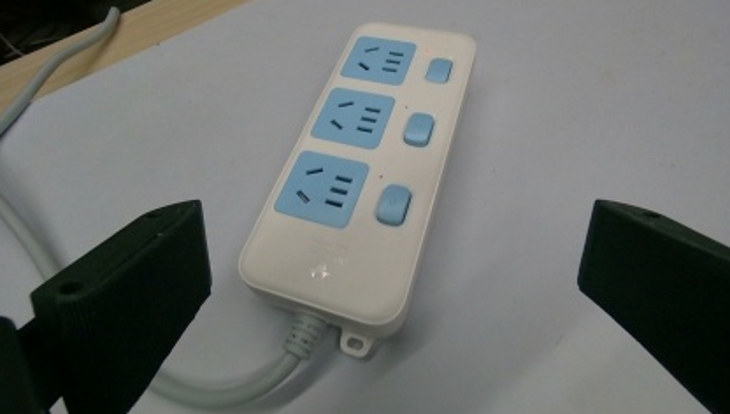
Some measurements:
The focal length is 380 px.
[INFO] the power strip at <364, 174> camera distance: 169 mm.
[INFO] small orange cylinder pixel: Small orange cylinder not found.
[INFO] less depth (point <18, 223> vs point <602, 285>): Point <602, 285>.
